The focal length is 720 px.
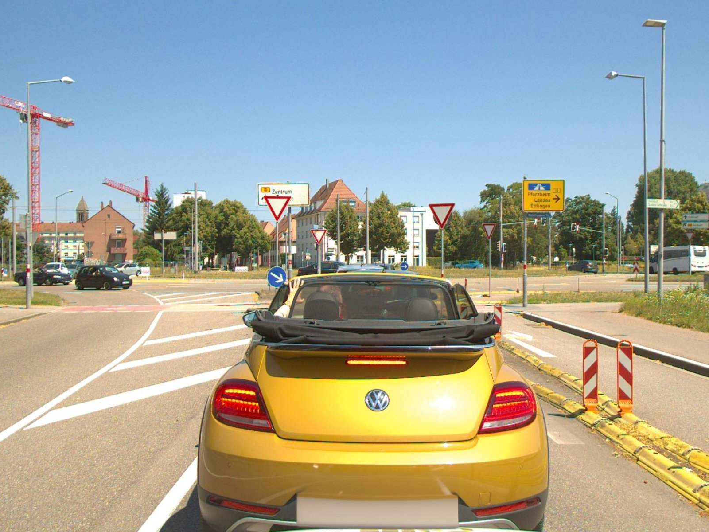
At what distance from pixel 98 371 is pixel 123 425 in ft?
13.5

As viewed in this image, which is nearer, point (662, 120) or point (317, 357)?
point (317, 357)

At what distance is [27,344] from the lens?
1513 cm

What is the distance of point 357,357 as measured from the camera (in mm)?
3416

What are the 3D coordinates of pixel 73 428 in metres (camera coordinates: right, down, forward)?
(-2.70, 1.48, 6.98)

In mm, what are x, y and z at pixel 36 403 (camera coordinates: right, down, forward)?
(-3632, 1494, 8320)

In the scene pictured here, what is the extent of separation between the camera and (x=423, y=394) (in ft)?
10.9

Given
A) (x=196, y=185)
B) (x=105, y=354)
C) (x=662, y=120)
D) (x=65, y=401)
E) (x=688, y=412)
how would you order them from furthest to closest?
1. (x=196, y=185)
2. (x=662, y=120)
3. (x=105, y=354)
4. (x=65, y=401)
5. (x=688, y=412)

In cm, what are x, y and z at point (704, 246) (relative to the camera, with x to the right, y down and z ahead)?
(3569, -186, 7184)

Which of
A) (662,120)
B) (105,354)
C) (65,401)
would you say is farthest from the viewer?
(662,120)

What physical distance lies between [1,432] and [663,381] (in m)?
7.96

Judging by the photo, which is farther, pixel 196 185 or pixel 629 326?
pixel 196 185

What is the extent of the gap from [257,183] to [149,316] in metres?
5.84

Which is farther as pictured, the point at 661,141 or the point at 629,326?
the point at 661,141

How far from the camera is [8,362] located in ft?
40.1

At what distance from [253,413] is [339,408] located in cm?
46

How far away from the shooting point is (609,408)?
24.2 ft

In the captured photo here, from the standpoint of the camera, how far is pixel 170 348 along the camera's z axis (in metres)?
13.6

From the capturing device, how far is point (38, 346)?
14694 mm

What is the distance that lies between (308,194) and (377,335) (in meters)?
22.2

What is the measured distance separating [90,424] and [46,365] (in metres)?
5.00

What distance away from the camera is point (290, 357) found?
3499 millimetres

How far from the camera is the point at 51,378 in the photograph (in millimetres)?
10147
